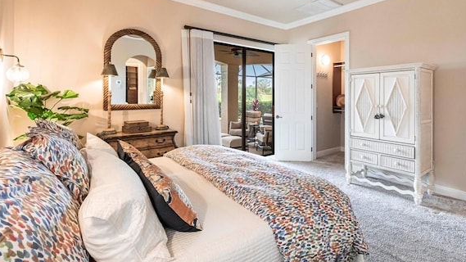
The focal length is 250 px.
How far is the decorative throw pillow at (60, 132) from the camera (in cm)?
173.4
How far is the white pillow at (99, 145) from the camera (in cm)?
197.8
